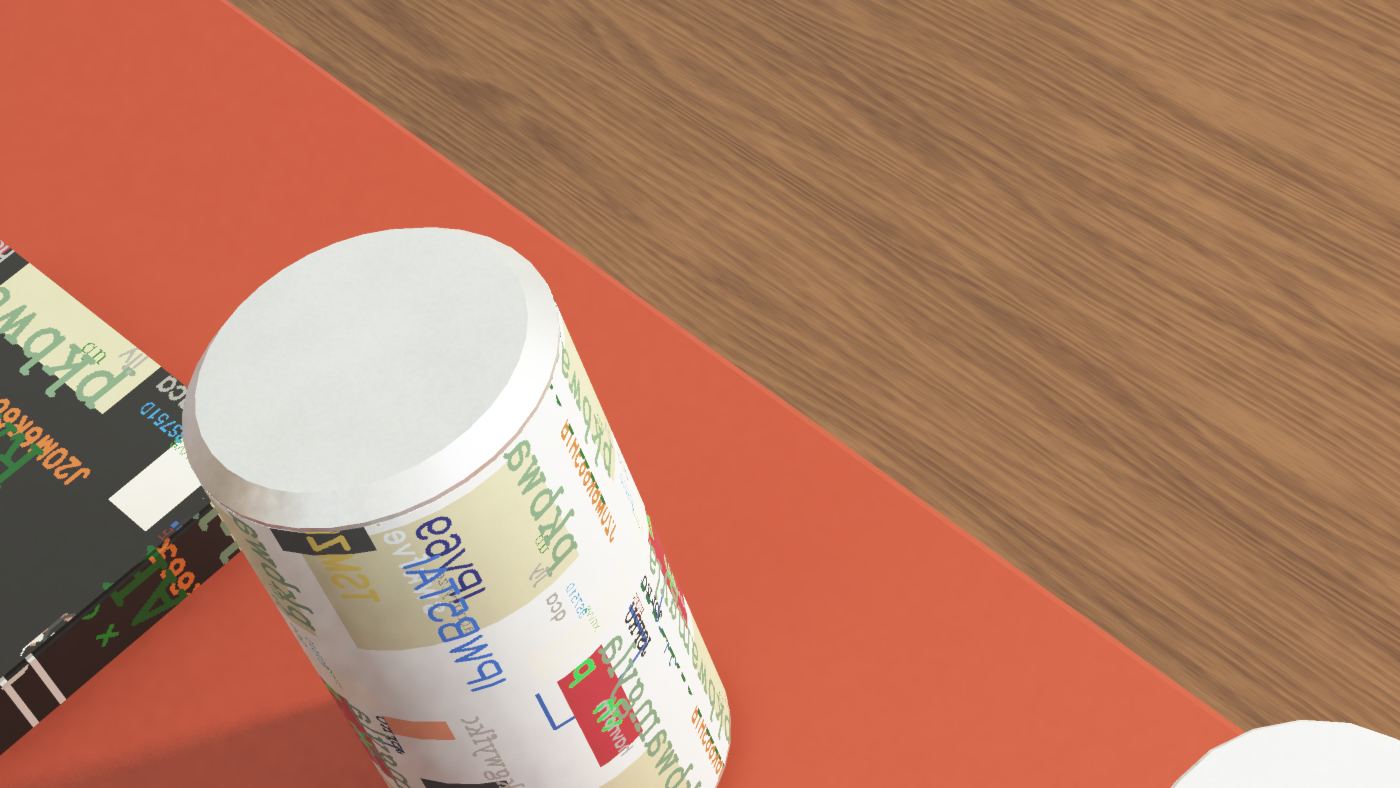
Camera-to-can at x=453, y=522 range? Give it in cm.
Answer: approx. 43.2 cm
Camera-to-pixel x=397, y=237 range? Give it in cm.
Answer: approx. 46.3 cm
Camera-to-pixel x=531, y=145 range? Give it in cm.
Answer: approx. 161.5 cm
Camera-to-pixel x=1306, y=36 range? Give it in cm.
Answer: approx. 150.4 cm
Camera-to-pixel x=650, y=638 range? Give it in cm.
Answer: approx. 48.2 cm
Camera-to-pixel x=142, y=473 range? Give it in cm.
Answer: approx. 59.6 cm
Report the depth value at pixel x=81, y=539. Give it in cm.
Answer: approx. 58.7 cm
